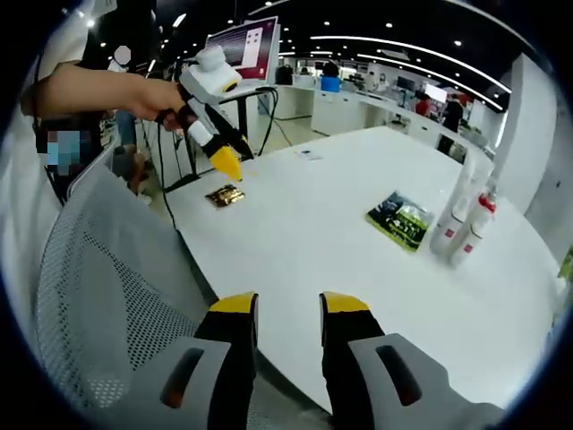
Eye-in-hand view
point (354, 238) or point (432, 154) farther away = point (432, 154)
point (423, 243) camera range = 28.2 centimetres
depth of point (284, 366) = 14.7 centimetres
